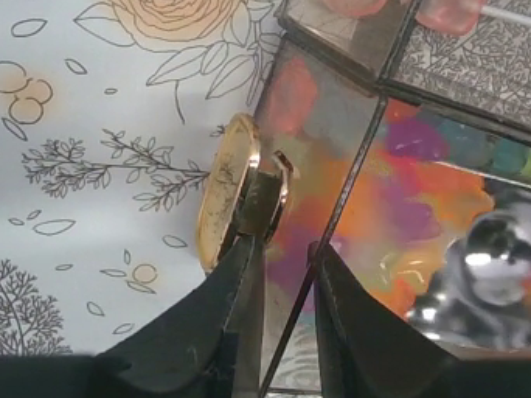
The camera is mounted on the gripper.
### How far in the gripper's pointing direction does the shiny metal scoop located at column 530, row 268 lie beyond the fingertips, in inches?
Roughly 1.1 inches.

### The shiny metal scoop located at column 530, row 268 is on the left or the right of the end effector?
Going by the photo, right.

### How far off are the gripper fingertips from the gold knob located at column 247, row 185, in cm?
I'd put it at 1.9 centimeters.

